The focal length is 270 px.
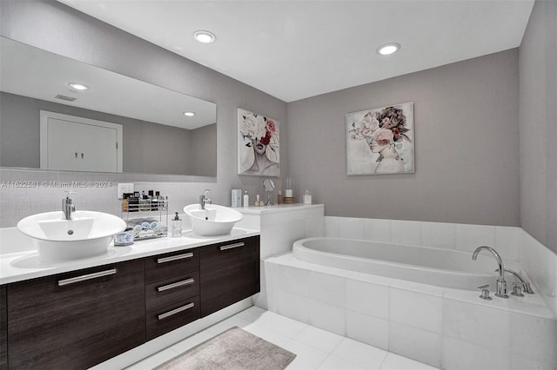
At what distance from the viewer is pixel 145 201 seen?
2.21m

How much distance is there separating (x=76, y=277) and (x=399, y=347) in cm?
206

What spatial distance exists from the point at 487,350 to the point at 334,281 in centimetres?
99

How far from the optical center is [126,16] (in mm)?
1970

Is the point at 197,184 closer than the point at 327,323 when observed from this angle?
No

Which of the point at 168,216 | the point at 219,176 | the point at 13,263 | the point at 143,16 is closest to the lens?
the point at 13,263

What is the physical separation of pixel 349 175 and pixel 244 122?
1407mm

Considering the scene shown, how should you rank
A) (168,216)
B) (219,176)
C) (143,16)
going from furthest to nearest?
1. (219,176)
2. (168,216)
3. (143,16)

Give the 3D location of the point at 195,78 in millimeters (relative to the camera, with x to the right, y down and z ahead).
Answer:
(-810, -1038, 2662)

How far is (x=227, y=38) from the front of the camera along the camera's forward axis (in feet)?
7.40

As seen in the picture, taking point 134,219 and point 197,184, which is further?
point 197,184

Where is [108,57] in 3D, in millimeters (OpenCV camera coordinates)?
(-1272, -953, 2043)

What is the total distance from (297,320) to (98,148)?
2116 mm

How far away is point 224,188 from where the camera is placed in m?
2.95

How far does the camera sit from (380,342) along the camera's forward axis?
6.48 feet

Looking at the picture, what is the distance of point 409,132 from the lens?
2.93 m

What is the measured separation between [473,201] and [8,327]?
11.3 ft

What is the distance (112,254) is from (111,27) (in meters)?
1.68

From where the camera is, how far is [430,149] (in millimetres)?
2834

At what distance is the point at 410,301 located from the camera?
73.3 inches

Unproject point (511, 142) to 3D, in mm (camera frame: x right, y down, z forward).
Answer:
(2085, -386, 2447)

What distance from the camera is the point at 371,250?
304 cm
